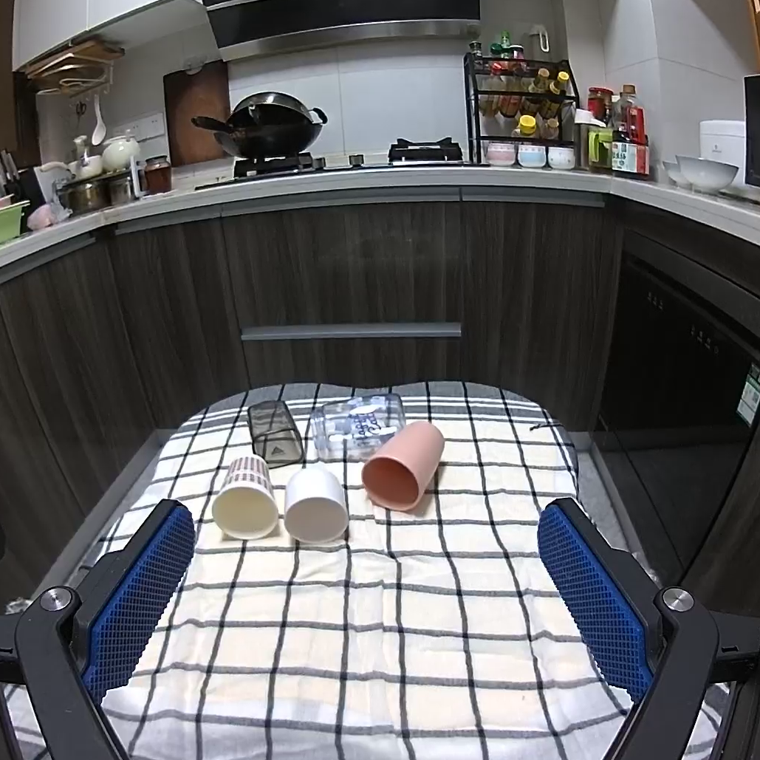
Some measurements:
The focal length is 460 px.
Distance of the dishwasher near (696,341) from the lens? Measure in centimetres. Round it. Around 65 centimetres.
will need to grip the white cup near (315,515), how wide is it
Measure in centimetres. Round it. Around 6 centimetres across.
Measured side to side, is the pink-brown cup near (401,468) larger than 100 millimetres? no
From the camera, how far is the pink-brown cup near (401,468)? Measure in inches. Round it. Maybe 21 inches.
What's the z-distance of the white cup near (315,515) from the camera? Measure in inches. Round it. It's 18 inches away.
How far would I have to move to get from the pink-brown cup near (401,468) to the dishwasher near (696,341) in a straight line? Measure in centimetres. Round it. I'd say 58 centimetres.
